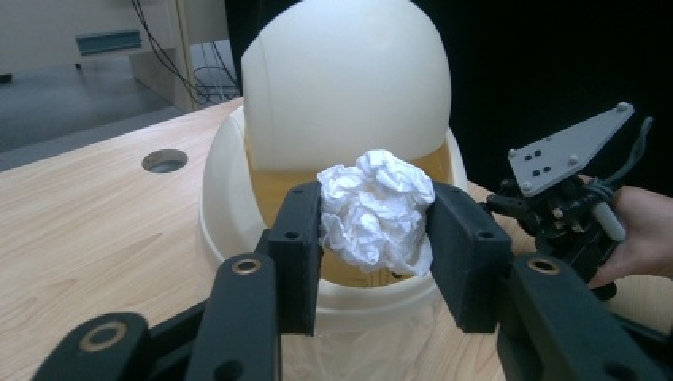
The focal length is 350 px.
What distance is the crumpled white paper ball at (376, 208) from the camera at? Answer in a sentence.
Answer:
The depth of the crumpled white paper ball at (376, 208) is 0.09 metres.
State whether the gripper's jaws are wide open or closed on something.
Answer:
The gripper is closed on a crumpled white object.
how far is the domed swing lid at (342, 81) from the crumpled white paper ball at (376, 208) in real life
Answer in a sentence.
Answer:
The distance of the crumpled white paper ball at (376, 208) from the domed swing lid at (342, 81) is about 0.05 metres.
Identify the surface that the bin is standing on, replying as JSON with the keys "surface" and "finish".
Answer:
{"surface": "table", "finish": "light wood grain"}
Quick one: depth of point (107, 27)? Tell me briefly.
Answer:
The range from the camera to point (107, 27) is 1.25 metres.
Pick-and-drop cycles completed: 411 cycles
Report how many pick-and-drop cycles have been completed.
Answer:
411 pick-and-drop cycles have been completed.
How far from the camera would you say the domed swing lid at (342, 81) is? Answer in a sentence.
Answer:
From the look of it, the domed swing lid at (342, 81) is 0.12 metres from the camera.
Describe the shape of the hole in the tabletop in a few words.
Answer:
Round, seen as an oval
